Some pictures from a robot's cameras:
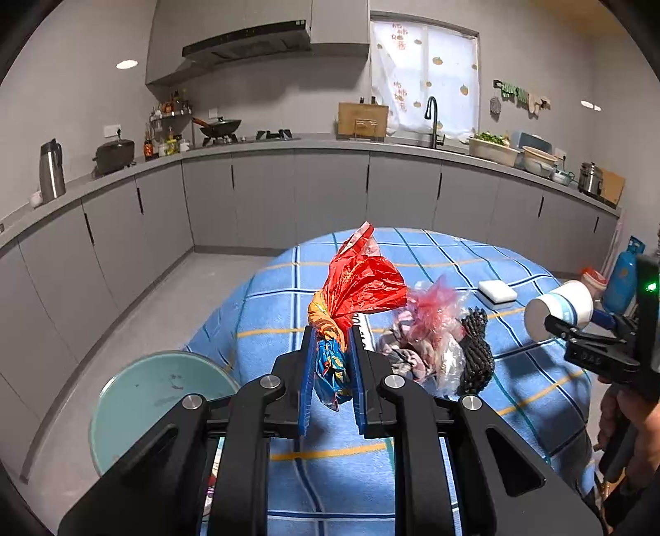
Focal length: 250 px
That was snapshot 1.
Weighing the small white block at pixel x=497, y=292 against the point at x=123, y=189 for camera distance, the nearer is the small white block at pixel x=497, y=292.
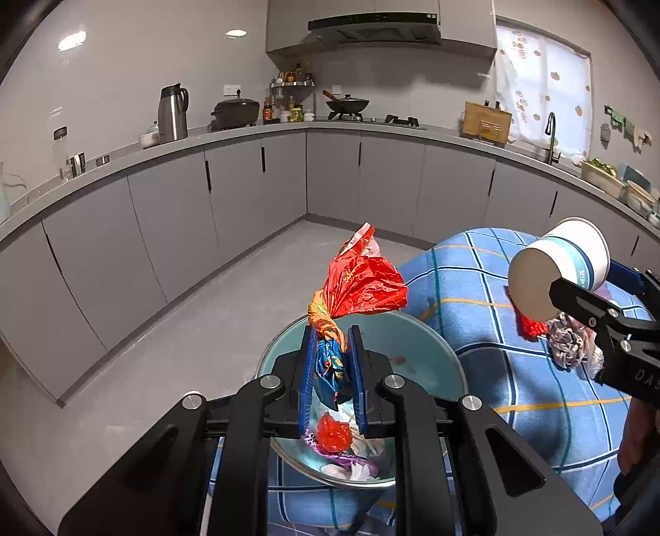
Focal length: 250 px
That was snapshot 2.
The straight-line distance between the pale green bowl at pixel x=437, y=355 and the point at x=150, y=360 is 1.109 meters.
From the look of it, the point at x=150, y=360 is 0.847 meters from the camera.
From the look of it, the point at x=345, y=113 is 1.580 meters from the camera.
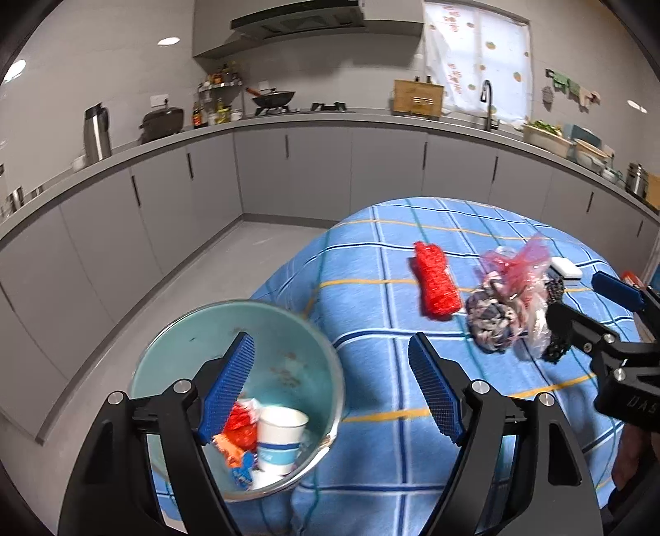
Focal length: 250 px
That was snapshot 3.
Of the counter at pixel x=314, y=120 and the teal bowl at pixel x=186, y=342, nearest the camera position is the teal bowl.
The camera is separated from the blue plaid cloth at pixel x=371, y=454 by 0.158 meters.
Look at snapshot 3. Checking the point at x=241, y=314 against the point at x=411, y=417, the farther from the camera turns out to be the point at x=241, y=314.
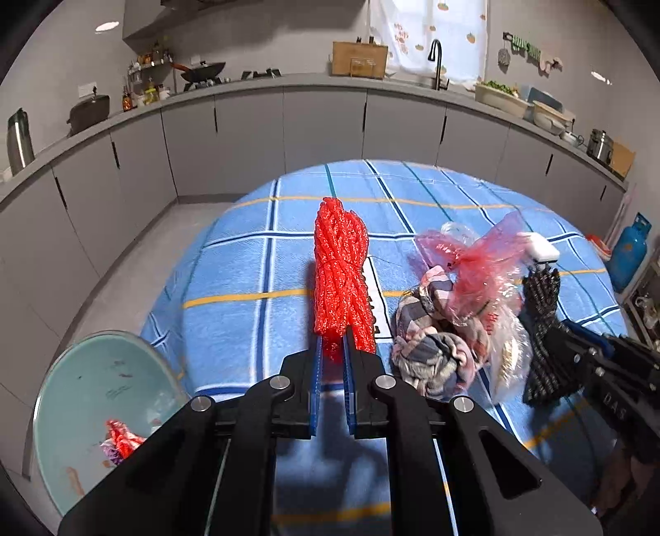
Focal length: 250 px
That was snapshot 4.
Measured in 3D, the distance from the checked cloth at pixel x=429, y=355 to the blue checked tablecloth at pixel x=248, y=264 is 0.166 meters.
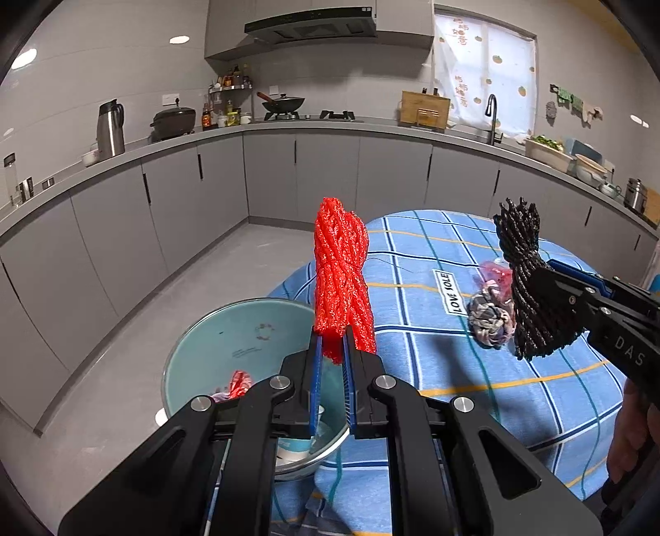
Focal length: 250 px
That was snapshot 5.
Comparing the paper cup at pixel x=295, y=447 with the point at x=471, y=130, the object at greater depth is the point at x=471, y=130.
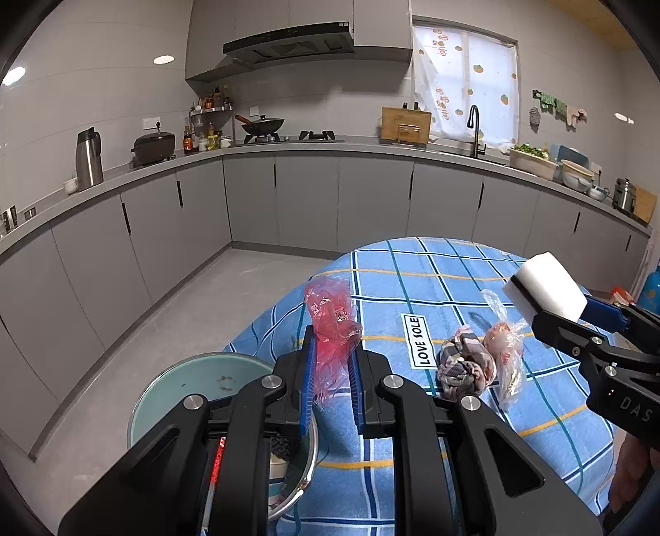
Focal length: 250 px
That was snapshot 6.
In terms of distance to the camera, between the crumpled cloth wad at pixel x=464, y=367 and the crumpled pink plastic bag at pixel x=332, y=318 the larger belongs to the crumpled cloth wad.
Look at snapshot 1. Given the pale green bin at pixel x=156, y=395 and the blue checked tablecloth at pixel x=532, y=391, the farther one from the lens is the pale green bin.
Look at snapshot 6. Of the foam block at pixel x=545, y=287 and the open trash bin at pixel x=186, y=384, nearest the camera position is the foam block.
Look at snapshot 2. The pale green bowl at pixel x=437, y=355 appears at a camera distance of 0.268 meters.
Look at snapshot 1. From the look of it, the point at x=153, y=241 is 1.272 meters from the camera.
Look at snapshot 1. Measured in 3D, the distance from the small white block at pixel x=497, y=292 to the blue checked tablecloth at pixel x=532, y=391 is 0.186 meters.
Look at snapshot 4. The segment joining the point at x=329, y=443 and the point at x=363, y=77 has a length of 1.844 meters.
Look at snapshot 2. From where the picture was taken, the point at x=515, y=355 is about 0.221 meters away.
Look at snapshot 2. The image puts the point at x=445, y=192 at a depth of 1.360 meters.
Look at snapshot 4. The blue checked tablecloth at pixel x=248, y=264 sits 0.220 meters from the camera.
